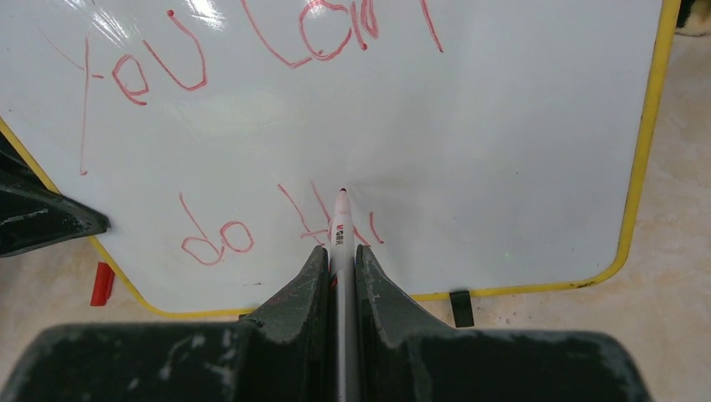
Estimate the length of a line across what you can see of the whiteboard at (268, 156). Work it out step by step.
Physical size ≈ 35.2 cm
Opposite edges: (28, 156), (635, 156)
Size in pixels = 635 - 28 = 607 px
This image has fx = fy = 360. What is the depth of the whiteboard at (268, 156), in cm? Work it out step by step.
Depth = focal length × physical size / size in pixels = 360 × 35.2 / 607 = 20.9 cm
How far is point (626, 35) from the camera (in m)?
0.151
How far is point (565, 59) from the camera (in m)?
0.159
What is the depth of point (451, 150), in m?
0.191
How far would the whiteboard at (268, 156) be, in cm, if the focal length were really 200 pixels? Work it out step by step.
Depth = focal length × physical size / size in pixels = 200 × 35.2 / 607 = 11.6 cm
